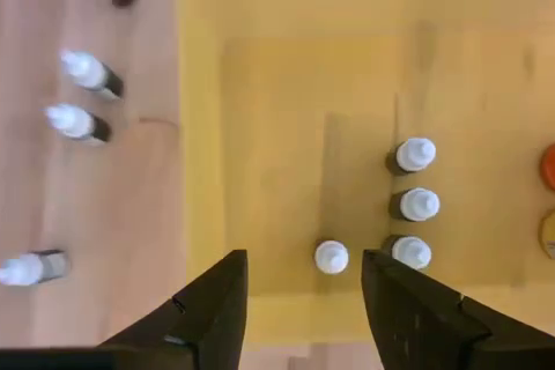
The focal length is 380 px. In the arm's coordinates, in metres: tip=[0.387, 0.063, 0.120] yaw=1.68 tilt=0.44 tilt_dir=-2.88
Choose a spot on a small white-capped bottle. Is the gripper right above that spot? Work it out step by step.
Small white-capped bottle: at (91, 75)
Where the gripper would land: (307, 251)
Offset right in the picture ≈ -0.121 m
Offset up in the picture ≈ 0.100 m
Picture right, in the arm's axes = (cos(yaw), sin(yaw)) = (cos(1.68), sin(1.68)) = (-0.109, 0.994)
Picture up, in the arm's axes = (-sin(yaw), cos(yaw)) = (-0.994, -0.109)
Move = offset right × picture right + offset up × picture up = -0.121 × (-0.109, 0.994) + 0.100 × (-0.994, -0.109) = (-0.086, -0.131) m
Target = tip + move = (0.387, 0.063) + (-0.086, -0.131) = (0.301, -0.068) m
Length of the move = √((-0.086)² + (-0.131)²) = 0.157 m
Lined up (within 0.02 m)? 0.157 ≥ 0.02, so no
